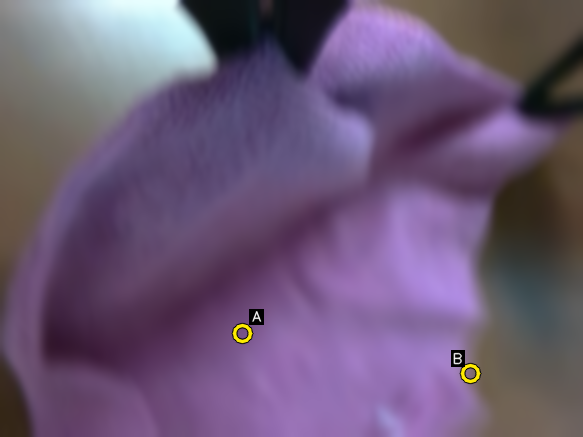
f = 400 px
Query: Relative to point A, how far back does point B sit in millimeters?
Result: 83 mm
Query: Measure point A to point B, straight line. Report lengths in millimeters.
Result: 182 mm
